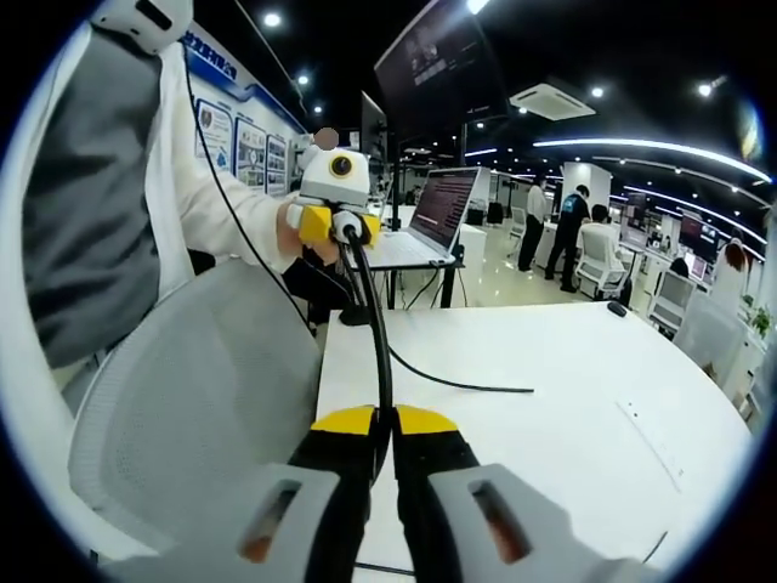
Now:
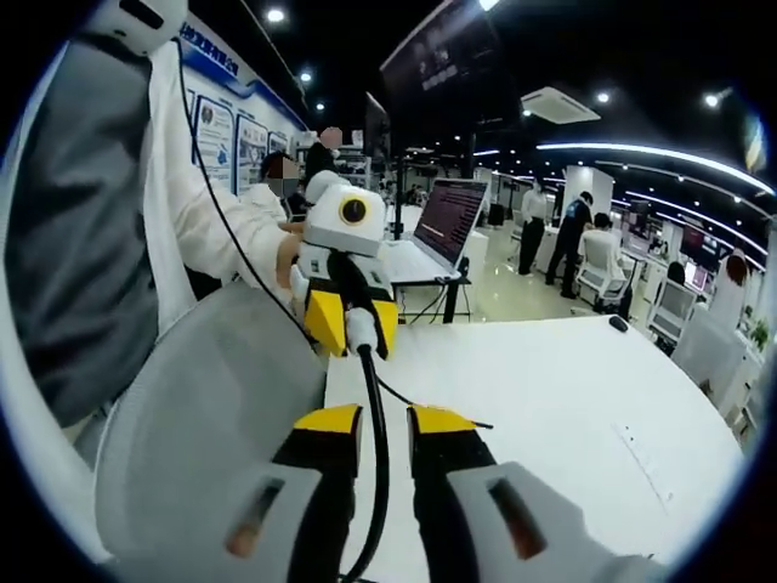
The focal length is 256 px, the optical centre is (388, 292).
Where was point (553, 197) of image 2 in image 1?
[551, 194]
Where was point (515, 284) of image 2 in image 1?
[515, 281]
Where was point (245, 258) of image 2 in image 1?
[244, 233]
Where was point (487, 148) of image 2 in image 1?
[484, 147]
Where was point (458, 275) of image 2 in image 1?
[452, 259]
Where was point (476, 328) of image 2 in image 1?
[474, 312]
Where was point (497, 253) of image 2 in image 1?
[496, 250]
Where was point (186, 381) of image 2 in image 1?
[181, 345]
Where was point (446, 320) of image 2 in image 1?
[443, 306]
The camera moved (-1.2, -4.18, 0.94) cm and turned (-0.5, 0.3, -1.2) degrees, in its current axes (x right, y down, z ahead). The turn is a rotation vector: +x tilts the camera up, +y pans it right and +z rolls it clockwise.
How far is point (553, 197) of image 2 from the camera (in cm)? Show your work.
In image 1: (551, 194)
Lens distortion: too large to triangulate
Estimated depth ≈ 480.1 cm
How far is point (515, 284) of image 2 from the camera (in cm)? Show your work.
In image 1: (515, 281)
Lens distortion: too large to triangulate
Estimated depth ≈ 321.2 cm
